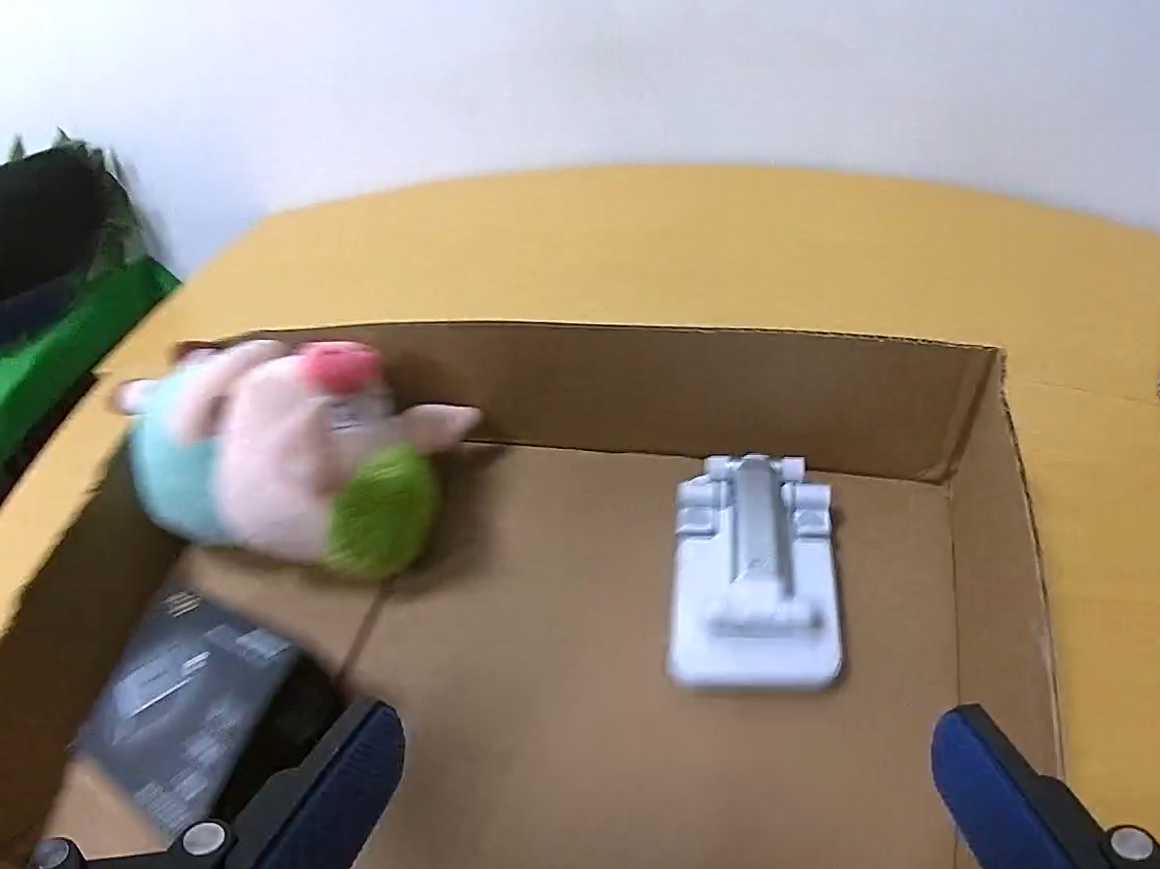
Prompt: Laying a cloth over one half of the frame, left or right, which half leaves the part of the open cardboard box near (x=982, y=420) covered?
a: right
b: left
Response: a: right

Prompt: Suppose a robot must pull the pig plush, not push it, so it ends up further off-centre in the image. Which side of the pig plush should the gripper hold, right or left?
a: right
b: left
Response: b: left

